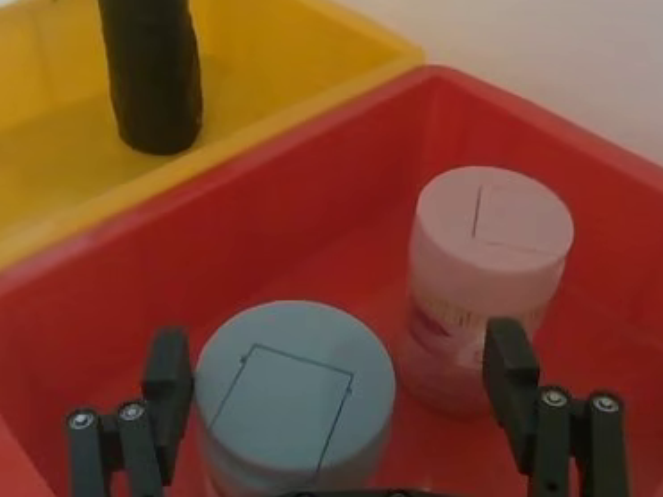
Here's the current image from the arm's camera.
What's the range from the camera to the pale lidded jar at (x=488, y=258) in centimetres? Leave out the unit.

21.4

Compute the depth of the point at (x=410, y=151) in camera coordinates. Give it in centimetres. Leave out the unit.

33.0

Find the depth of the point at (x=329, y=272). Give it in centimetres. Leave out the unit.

31.4

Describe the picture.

Open gripper fingers are over a red bin containing a blue-grey-topped jar and a pinkish jar, with a dark cylindrical object in a yellow bin behind.

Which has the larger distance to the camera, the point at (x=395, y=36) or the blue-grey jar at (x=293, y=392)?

point at (x=395, y=36)

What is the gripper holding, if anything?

Nothing yet

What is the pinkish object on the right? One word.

Jar

